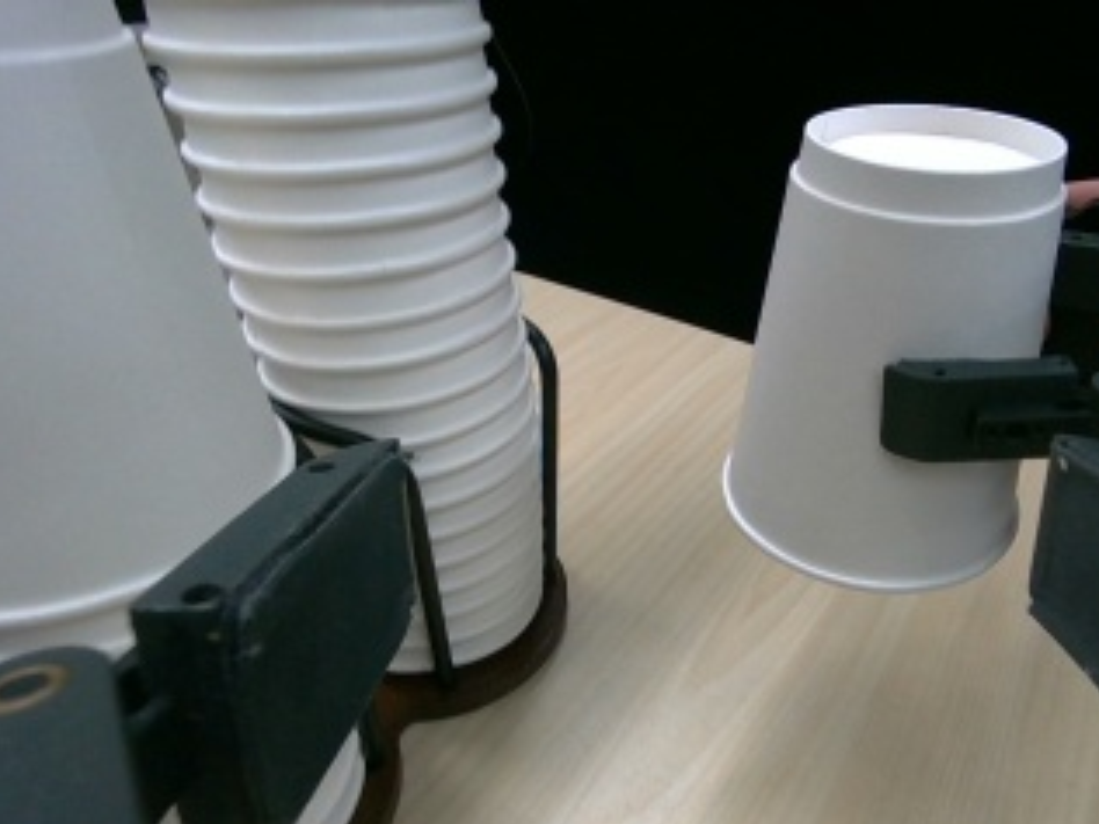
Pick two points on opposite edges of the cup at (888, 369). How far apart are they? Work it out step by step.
Real size ≈ 12.8 cm
Opposite edges: (858, 584), (927, 106)
Size in pixels = √((927 - 858)² + (584 - 106)²) = 483 px
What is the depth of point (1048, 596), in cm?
9.3
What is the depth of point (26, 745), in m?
0.05
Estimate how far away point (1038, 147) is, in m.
0.18
